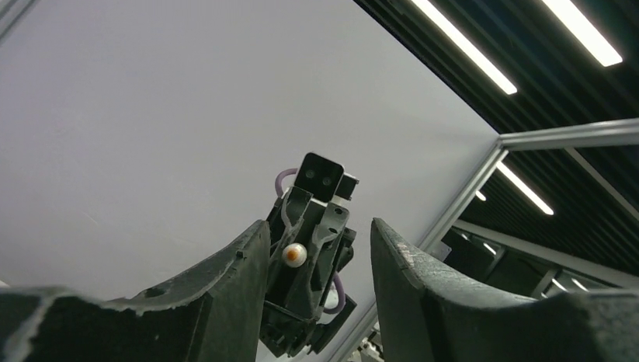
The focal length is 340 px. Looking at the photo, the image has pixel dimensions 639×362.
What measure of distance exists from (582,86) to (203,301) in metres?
2.655

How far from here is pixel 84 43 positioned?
0.719 metres

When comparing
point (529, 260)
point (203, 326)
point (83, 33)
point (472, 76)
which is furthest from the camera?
point (529, 260)

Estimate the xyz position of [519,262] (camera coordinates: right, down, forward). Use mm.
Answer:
(2970, 1214, 4886)

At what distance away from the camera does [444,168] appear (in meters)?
0.845

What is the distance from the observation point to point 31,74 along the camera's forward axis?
0.707 m

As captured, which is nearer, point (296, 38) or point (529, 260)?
point (296, 38)

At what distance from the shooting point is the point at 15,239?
71.6 centimetres

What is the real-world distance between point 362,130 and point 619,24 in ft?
5.586

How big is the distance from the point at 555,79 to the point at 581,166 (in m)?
1.000

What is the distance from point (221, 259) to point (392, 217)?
76.7 cm

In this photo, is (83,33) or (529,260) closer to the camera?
(83,33)

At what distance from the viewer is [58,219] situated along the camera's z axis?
72.6 centimetres

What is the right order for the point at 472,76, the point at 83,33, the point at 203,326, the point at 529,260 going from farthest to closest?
the point at 529,260, the point at 472,76, the point at 83,33, the point at 203,326

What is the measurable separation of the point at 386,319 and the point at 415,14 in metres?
2.951

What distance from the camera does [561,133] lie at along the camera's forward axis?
0.678 m

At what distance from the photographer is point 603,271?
12.086ft

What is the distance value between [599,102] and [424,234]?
196.5 cm

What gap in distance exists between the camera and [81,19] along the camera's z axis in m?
0.716

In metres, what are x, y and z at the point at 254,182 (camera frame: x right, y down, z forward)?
(-0.151, 0.005, 0.781)

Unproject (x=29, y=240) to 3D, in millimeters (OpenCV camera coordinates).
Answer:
(-622, 128, 720)

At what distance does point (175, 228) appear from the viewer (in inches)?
29.94

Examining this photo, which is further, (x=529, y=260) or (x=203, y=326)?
(x=529, y=260)
